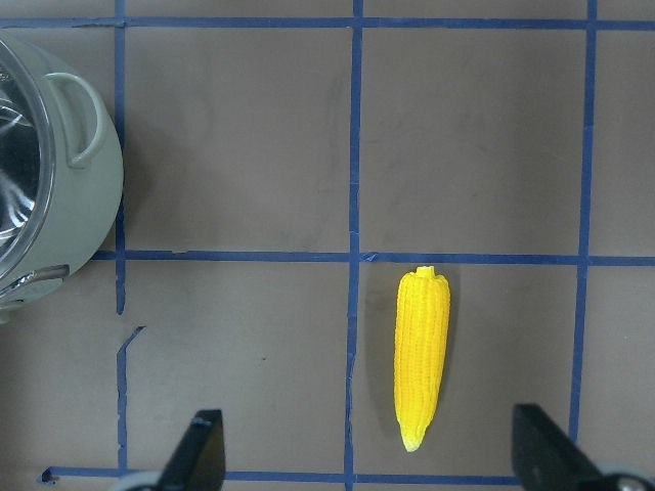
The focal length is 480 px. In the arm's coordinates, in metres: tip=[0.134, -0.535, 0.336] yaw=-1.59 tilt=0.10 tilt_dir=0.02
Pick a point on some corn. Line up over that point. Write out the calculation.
Corn: pixel (424, 292)
Spot straight below the gripper: (346, 302)
Gap right in the image ≈ 0.074 m
Gap up in the image ≈ 0.013 m
Image right, in the arm's axes = (cos(yaw), sin(yaw)) = (cos(-1.59), sin(-1.59)) = (-0.019, -1.000)
Image up, in the arm's axes = (-sin(yaw), cos(yaw)) = (1.000, -0.019)
Move = gap right × image right + gap up × image up = 0.074 × (-0.019, -1.000) + 0.013 × (1.000, -0.019) = (0.012, -0.074) m
Goal = tip + move = (0.134, -0.535) + (0.012, -0.074) = (0.146, -0.609) m
Length of the move = √(0.012² + (-0.074)²) = 0.075 m
Already lined up (within 0.02 m)? 0.075 ≥ 0.02, so no
